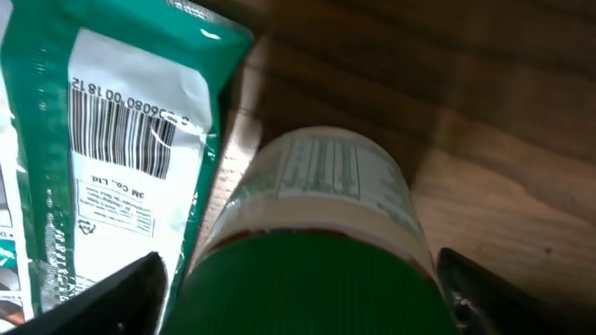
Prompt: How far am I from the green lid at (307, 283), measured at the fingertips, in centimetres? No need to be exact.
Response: About 4 centimetres.

